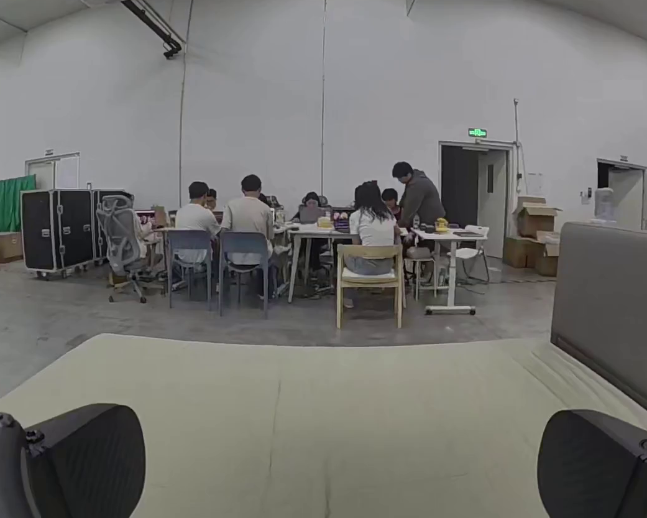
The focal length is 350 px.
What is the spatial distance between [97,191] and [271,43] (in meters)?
3.94

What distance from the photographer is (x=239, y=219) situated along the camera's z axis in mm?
3081

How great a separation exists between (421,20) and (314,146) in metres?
3.19

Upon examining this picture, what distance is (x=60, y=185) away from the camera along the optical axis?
19.457ft

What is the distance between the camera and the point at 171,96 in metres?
5.67

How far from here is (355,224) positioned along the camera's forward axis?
9.720ft

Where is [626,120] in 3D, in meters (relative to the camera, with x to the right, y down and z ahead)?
(6.836, -3.082, 5.597)

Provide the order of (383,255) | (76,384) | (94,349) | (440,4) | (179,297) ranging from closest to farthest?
1. (76,384)
2. (94,349)
3. (383,255)
4. (179,297)
5. (440,4)

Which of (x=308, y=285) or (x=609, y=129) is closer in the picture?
(x=308, y=285)

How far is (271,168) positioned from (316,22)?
2833 millimetres

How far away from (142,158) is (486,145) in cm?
637.2

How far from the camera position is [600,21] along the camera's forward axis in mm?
5151

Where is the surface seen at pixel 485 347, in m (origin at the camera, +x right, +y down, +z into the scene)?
(0.644, 0.364, 1.292)

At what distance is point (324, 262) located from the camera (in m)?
5.04

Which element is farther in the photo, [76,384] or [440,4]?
[440,4]

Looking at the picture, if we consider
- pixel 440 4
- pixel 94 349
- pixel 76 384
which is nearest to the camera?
pixel 76 384

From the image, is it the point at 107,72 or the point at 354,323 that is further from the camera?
the point at 107,72

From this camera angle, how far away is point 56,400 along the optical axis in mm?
848

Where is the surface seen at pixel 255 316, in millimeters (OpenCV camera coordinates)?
(-639, 540, 3268)

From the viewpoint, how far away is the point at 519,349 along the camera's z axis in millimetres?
1245

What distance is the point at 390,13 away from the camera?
5376mm

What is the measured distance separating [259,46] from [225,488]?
6549 mm

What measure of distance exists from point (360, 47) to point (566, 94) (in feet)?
14.26
